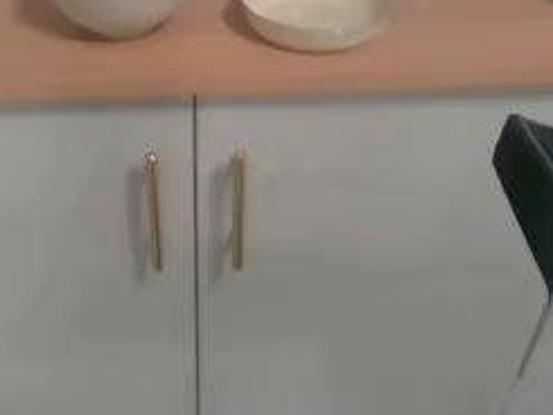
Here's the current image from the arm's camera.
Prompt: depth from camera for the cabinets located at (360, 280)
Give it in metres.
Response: 0.806 m

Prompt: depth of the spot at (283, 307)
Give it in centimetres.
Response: 82.0 cm

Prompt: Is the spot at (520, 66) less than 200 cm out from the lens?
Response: yep

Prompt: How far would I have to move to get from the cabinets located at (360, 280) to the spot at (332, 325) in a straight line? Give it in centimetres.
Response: 7.5 cm

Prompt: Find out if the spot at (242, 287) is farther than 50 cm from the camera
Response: yep

